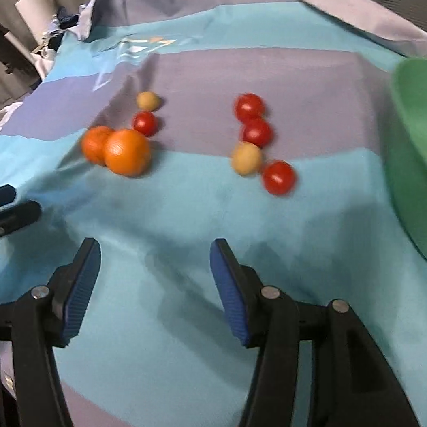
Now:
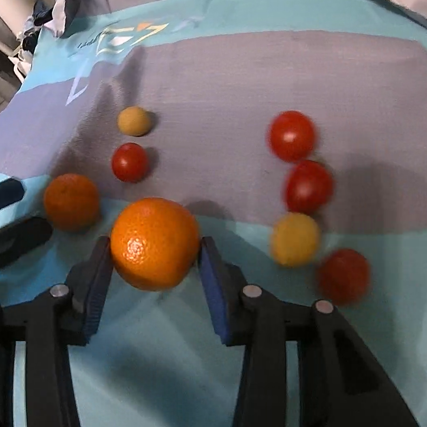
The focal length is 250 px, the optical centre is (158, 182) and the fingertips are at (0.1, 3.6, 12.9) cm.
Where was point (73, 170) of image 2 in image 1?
[105, 125]
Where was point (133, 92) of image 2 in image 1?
[148, 83]
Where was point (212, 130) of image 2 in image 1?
[200, 107]
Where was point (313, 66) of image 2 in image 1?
[271, 69]
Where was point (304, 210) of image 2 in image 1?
[252, 142]
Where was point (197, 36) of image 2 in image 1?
[196, 49]
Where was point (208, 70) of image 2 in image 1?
[201, 71]
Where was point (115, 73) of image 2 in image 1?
[134, 70]
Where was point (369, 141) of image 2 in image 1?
[302, 111]
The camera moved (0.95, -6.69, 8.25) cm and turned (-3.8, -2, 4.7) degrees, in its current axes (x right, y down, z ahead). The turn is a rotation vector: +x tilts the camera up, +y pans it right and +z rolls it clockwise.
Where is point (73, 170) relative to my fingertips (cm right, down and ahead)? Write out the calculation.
Same point in image 1: (105, 125)
Lens distortion: small
With the camera's turn undone = (105, 125) rotated by (3.8, 2, -4.7) degrees = (108, 112)
Shift in y = 112 - 170 = -58 px
Pixels from centre = 112 - 182 = -70 px
Depth = (focal length · move down - pixels from centre · move ahead) / shift = (250 · (-6.69) - (-70) · 8.25) / (-58) = (-1672.5 - (-577.5)) / (-58) = -1095 / (-58) = 18.9 cm
Right of the camera ≈ -6.6 cm
Down from the camera ≈ -0.9 cm
Offset = (right, down, depth) - fingertips = (-6.6, -0.9, 18.9) - (0.1, 3.6, 12.9) = (-6.7, -4.5, 6.0) cm
Would closing now pinch that exact spot? no
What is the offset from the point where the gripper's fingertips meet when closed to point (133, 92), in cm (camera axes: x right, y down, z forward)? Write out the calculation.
Same point in image 1: (148, 83)
Lens distortion: too large to triangulate
Estimated depth ≈ 22.4 cm
Right of the camera ≈ -2.4 cm
Down from the camera ≈ -8.4 cm
Offset = (right, down, depth) - fingertips = (-2.4, -8.4, 22.4) - (0.1, 3.6, 12.9) = (-2.5, -12.0, 9.5) cm
Would closing now pinch that exact spot? no
